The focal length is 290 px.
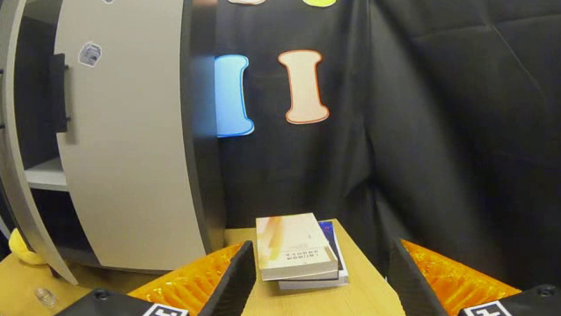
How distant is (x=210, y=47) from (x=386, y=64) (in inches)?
26.63

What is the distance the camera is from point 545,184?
43.9cm

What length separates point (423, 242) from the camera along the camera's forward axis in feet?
2.91

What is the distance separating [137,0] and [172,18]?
3.18 inches

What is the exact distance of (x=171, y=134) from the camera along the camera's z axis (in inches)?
17.31

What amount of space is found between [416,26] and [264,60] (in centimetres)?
56.7

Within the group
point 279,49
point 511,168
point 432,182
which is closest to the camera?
point 511,168

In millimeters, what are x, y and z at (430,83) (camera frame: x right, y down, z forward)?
(490, -271, 784)

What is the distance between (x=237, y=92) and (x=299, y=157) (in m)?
0.36

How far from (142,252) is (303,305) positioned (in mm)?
380

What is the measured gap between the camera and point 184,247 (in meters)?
0.51

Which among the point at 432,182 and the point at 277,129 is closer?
the point at 432,182

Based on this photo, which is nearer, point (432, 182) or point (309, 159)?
point (432, 182)

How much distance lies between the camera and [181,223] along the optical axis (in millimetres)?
492

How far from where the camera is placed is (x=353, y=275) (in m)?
0.66

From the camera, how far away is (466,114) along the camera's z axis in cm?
66.0

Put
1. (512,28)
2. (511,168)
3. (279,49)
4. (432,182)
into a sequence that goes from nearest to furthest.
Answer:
1. (512,28)
2. (511,168)
3. (432,182)
4. (279,49)

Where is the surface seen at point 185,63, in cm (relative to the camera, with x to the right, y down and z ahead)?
(-16.0, -16.7, 41.0)

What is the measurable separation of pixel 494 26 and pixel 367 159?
749mm

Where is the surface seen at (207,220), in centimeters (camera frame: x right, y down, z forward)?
(-14.2, 13.8, 51.2)

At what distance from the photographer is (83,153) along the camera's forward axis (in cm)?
41.5

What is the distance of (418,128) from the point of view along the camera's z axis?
0.87m
